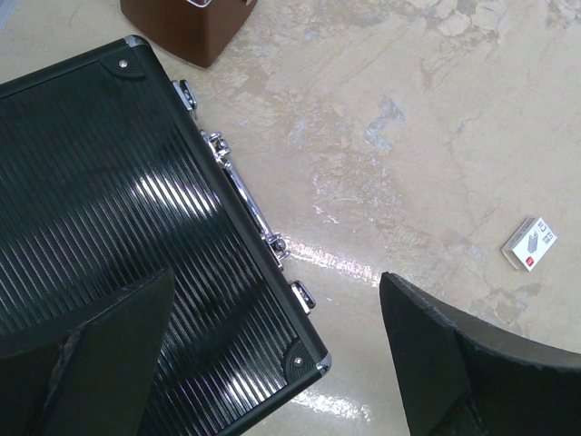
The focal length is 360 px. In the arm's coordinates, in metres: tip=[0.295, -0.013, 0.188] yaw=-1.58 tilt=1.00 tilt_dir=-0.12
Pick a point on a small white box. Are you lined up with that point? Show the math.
Small white box: at (527, 245)
Spot straight below the gripper: (254, 277)
Offset right in the image ≈ 0.287 m
Offset up in the image ≈ 0.034 m
Image right, in the arm's axes = (cos(yaw), sin(yaw)) = (cos(-1.58), sin(-1.58)) = (-0.009, -1.000)
Image up, in the arm's axes = (-sin(yaw), cos(yaw)) = (1.000, -0.009)
Move = offset right * image right + offset up * image up = 0.287 * (-0.009, -1.000) + 0.034 * (1.000, -0.009) = (0.031, -0.287) m
Target = tip + move = (0.295, -0.013) + (0.031, -0.287) = (0.326, -0.300) m
Length of the move = sqrt(0.031^2 + (-0.287)^2) = 0.289 m
Lined up (within 0.02 m)? 0.289 >= 0.02, so no
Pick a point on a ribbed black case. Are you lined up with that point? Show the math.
Ribbed black case: at (115, 191)
Spot straight below the gripper: (254, 277)
Offset right in the image ≈ -0.098 m
Offset up in the image ≈ 0.059 m
Image right, in the arm's axes = (cos(yaw), sin(yaw)) = (cos(-1.58), sin(-1.58)) = (-0.009, -1.000)
Image up, in the arm's axes = (-sin(yaw), cos(yaw)) = (1.000, -0.009)
Move = offset right * image right + offset up * image up = -0.098 * (-0.009, -1.000) + 0.059 * (1.000, -0.009) = (0.060, 0.097) m
Target = tip + move = (0.295, -0.013) + (0.060, 0.097) = (0.355, 0.084) m
Length of the move = sqrt(0.060^2 + 0.097^2) = 0.114 m
Lined up (within 0.02 m)? 0.114 >= 0.02, so no
